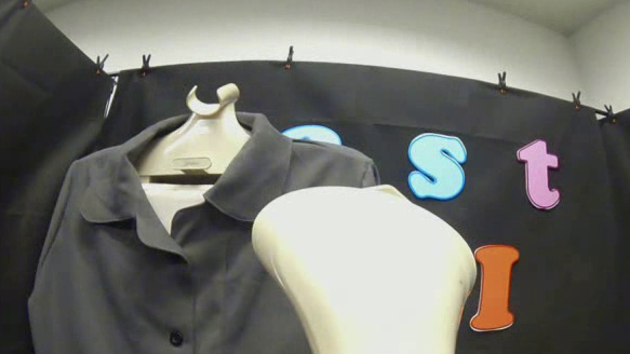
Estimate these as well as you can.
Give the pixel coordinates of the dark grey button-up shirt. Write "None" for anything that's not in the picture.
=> column 165, row 326
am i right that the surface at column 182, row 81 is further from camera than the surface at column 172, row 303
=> Yes
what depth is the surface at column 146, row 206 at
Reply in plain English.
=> It's about 37.2 centimetres away.
